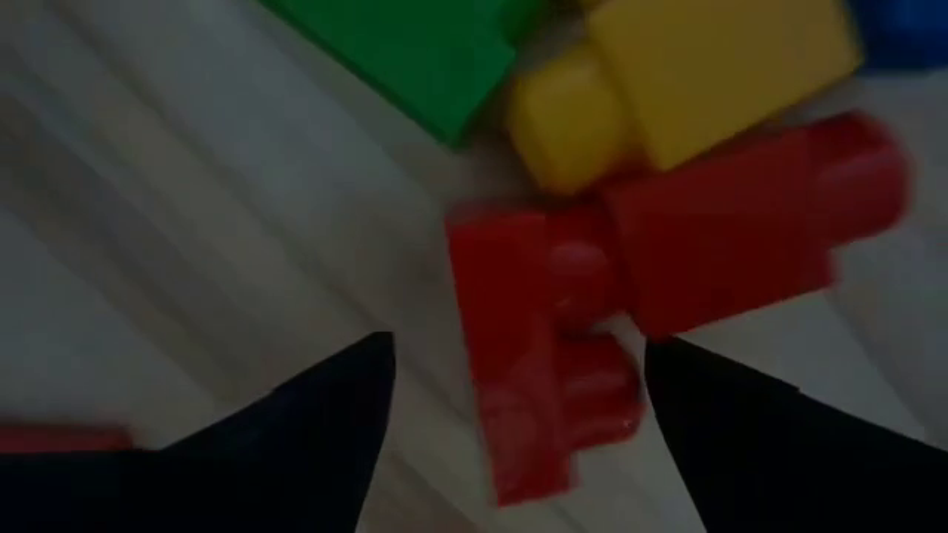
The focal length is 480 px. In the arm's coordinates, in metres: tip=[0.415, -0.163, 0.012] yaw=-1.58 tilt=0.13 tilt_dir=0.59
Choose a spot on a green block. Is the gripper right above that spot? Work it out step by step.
Green block: pixel (430, 49)
Going straight down, the gripper lands at: (525, 351)
Error right in the picture ≈ -0.019 m
Error up in the picture ≈ 0.062 m
Picture right, in the arm's axes = (cos(yaw), sin(yaw)) = (cos(-1.58), sin(-1.58)) = (-0.009, -1.000)
Picture up, in the arm's axes = (-sin(yaw), cos(yaw)) = (1.000, -0.009)
Move = error right × picture right + error up × picture up = -0.019 × (-0.009, -1.000) + 0.062 × (1.000, -0.009) = (0.062, 0.018) m
Target = tip + move = (0.415, -0.163) + (0.062, 0.018) = (0.477, -0.145) m
Length of the move = √(0.062² + 0.018²) = 0.065 m
Lined up (within 0.02 m)? 0.065 ≥ 0.02, so no
